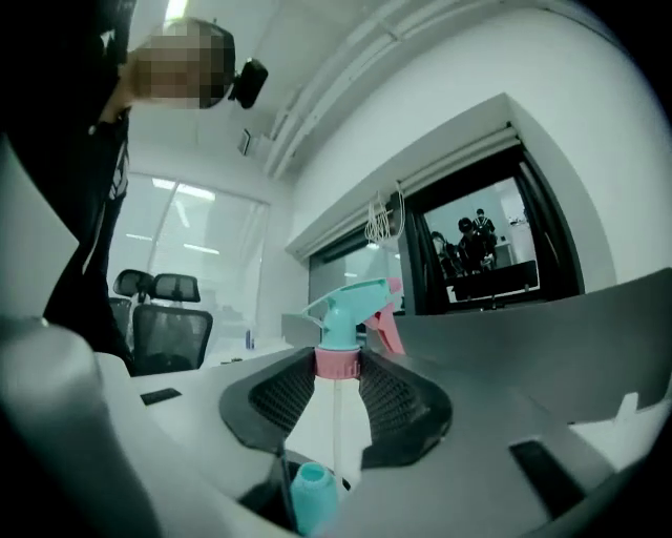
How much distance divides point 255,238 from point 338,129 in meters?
1.482

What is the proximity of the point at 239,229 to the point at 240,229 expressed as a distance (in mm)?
12

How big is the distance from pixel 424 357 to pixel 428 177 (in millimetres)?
864

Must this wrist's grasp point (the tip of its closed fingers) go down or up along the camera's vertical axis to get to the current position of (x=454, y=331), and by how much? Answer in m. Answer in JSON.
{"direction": "down", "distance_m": 0.079}

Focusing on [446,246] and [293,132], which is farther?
[293,132]

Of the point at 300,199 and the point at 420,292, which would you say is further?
the point at 300,199

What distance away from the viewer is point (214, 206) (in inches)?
58.83

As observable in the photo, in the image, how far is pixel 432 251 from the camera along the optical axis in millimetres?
932

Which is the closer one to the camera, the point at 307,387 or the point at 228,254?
the point at 307,387

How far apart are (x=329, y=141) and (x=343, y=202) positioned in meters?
0.969

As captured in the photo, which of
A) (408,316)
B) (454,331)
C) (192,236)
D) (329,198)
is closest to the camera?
(454,331)

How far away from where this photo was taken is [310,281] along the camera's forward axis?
200.0cm

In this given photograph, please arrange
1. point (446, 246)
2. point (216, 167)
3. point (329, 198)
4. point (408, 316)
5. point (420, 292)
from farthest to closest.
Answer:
point (216, 167) → point (329, 198) → point (446, 246) → point (420, 292) → point (408, 316)

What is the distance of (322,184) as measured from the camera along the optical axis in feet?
4.291

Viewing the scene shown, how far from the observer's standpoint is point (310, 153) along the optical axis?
6.070 feet

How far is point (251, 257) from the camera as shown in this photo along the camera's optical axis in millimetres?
1664

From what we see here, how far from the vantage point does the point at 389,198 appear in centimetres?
98.1

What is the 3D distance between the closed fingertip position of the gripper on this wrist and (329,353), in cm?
0.9

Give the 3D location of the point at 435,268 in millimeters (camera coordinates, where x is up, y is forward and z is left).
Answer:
(14, 909, -617)

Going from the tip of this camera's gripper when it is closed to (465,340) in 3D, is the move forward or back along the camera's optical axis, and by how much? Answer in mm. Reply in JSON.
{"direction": "forward", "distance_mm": 158}

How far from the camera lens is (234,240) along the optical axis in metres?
1.588

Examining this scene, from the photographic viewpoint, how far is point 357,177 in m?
0.912

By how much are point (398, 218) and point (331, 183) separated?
2.074ft

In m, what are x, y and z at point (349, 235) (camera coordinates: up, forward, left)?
(0.334, 1.499, -0.114)

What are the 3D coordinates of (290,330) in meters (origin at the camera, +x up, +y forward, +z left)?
(-0.475, 1.194, 0.373)

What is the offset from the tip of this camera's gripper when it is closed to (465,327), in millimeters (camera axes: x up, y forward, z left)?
(-66, 163, -276)

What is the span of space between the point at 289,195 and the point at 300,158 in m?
0.597
